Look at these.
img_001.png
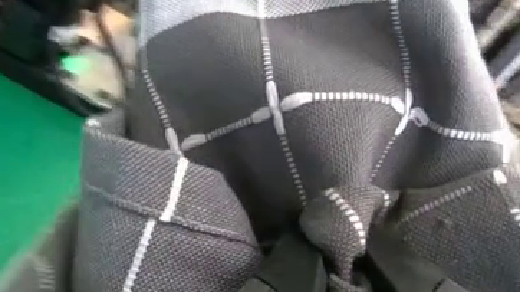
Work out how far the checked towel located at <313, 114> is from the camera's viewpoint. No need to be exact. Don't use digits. one hundred seven millimetres
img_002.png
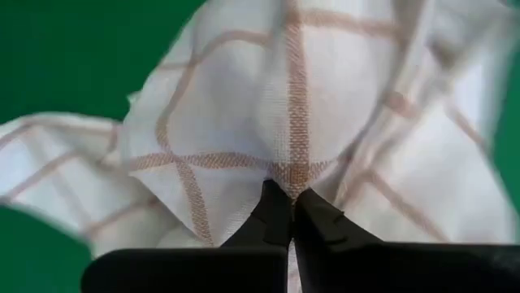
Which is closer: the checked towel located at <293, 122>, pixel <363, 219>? the checked towel located at <293, 122>
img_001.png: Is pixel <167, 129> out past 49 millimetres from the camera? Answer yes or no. yes
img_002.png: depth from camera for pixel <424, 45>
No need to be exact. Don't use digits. one hundred eighty-one millimetres
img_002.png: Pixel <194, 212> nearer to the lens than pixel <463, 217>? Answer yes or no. yes
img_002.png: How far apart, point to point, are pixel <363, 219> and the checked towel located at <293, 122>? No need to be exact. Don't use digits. one hundred seven millimetres
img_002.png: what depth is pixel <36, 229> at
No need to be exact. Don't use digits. two hundred eighteen millimetres
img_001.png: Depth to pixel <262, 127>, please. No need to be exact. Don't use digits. one hundred eleven millimetres
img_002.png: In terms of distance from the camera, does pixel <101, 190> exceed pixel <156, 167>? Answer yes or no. yes
